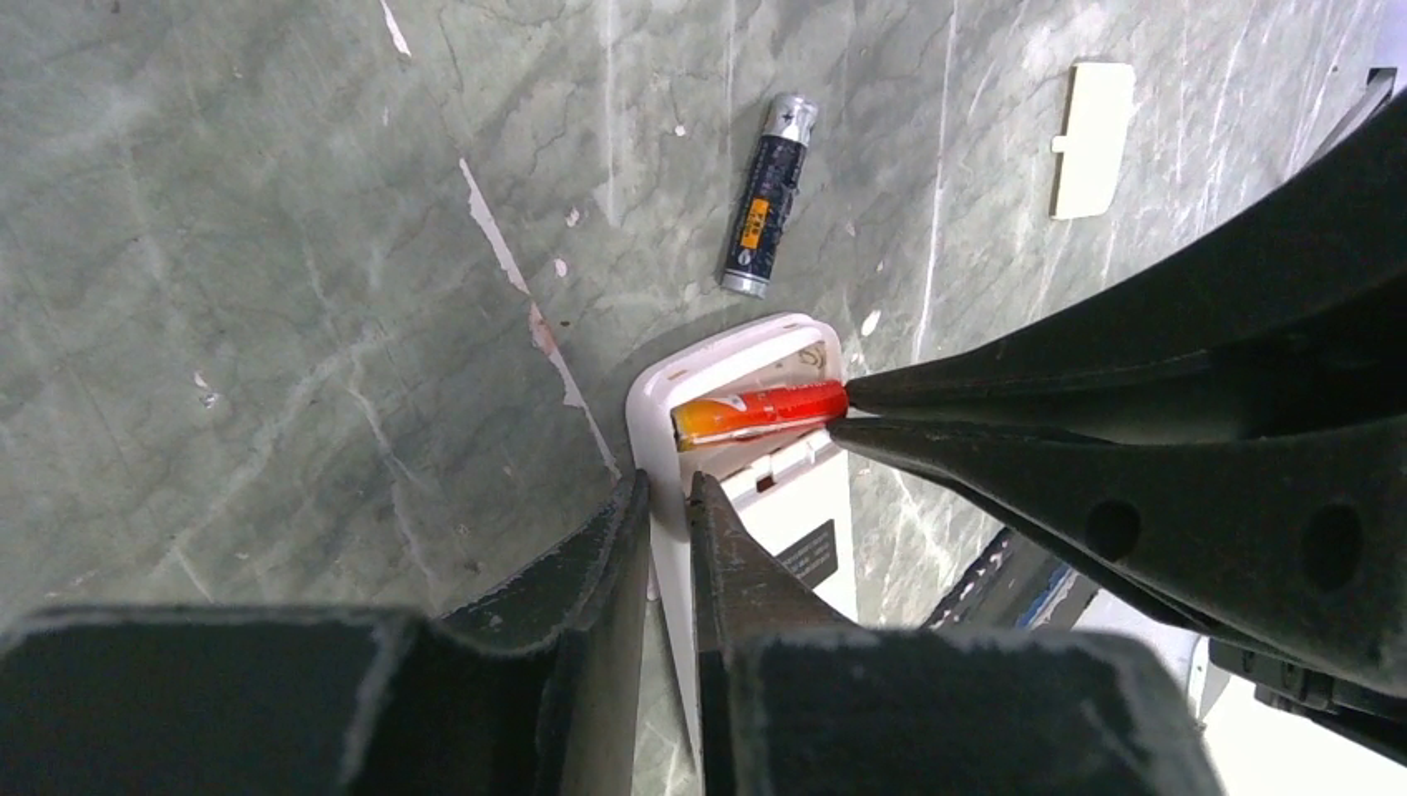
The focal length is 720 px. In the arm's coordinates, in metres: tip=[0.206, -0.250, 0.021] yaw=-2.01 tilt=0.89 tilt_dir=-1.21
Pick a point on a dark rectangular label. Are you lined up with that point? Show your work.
Dark rectangular label: pixel (808, 559)
Spot straight below the gripper: (640, 470)
Error right in the image ≈ 0.040 m
Error up in the image ≈ -0.029 m
Image right, in the arm's axes = (cos(yaw), sin(yaw)) = (cos(-2.01), sin(-2.01)) = (-0.425, -0.905)
Image up, in the arm's axes = (-sin(yaw), cos(yaw)) = (0.905, -0.425)
Move = error right × image right + error up × image up = 0.040 × (-0.425, -0.905) + (-0.029) × (0.905, -0.425) = (-0.043, -0.024) m
New position = tip + move = (0.206, -0.250) + (-0.043, -0.024) = (0.163, -0.274) m
Distance to move = √((-0.043)² + (-0.024)²) = 0.049 m
Lined up (within 0.02 m)? 0.049 ≥ 0.02, so no
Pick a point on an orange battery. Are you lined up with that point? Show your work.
Orange battery: pixel (745, 415)
Spot straight below the gripper: (640, 470)
Error right in the image ≈ 0.017 m
Error up in the image ≈ 0.013 m
Image right, in the arm's axes = (cos(yaw), sin(yaw)) = (cos(-2.01), sin(-2.01)) = (-0.425, -0.905)
Image up, in the arm's axes = (-sin(yaw), cos(yaw)) = (0.905, -0.425)
Move = error right × image right + error up × image up = 0.017 × (-0.425, -0.905) + 0.013 × (0.905, -0.425) = (0.005, -0.021) m
New position = tip + move = (0.206, -0.250) + (0.005, -0.021) = (0.211, -0.271) m
Distance to move = √(0.005² + (-0.021)²) = 0.022 m
Lined up (within 0.02 m)? 0.022 ≥ 0.02, so no
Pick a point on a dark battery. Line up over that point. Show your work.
Dark battery: pixel (764, 208)
Spot straight below the gripper: (640, 470)
Error right in the image ≈ 0.025 m
Error up in the image ≈ 0.056 m
Image right, in the arm's axes = (cos(yaw), sin(yaw)) = (cos(-2.01), sin(-2.01)) = (-0.425, -0.905)
Image up, in the arm's axes = (-sin(yaw), cos(yaw)) = (0.905, -0.425)
Move = error right × image right + error up × image up = 0.025 × (-0.425, -0.905) + 0.056 × (0.905, -0.425) = (0.040, -0.046) m
New position = tip + move = (0.206, -0.250) + (0.040, -0.046) = (0.246, -0.296) m
Distance to move = √(0.040² + (-0.046)²) = 0.061 m
Lined up already (within 0.02 m)? 0.061 ≥ 0.02, so no
